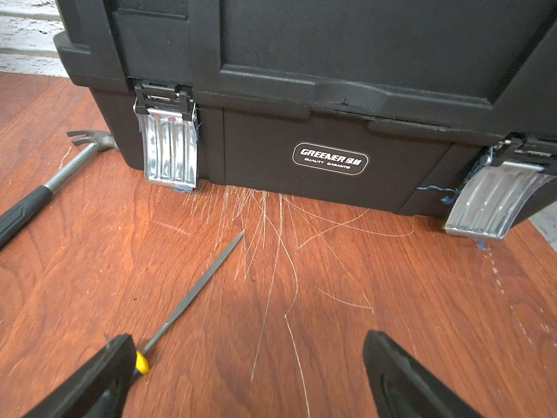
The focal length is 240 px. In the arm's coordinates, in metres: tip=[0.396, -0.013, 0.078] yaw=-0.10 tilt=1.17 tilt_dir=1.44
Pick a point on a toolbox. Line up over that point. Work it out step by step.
Toolbox: pixel (328, 92)
Spot straight below the gripper: (245, 377)
Gap right in the picture ~ 0.045 m
Gap up in the picture ~ 0.129 m
Picture right, in the arm's axes = (cos(yaw), sin(yaw)) = (cos(-0.10), sin(-0.10)) = (0.995, -0.100)
Picture up, in the arm's axes = (-sin(yaw), cos(yaw)) = (0.100, 0.995)
Move = gap right * picture right + gap up * picture up = 0.045 * (0.995, -0.100) + 0.129 * (0.100, 0.995) = (0.058, 0.124) m
Target = tip + move = (0.396, -0.013) + (0.058, 0.124) = (0.454, 0.111) m
Distance to move = sqrt(0.058**2 + 0.124**2) = 0.137 m
Lined up already (within 0.02 m)? 0.137 >= 0.02, so no
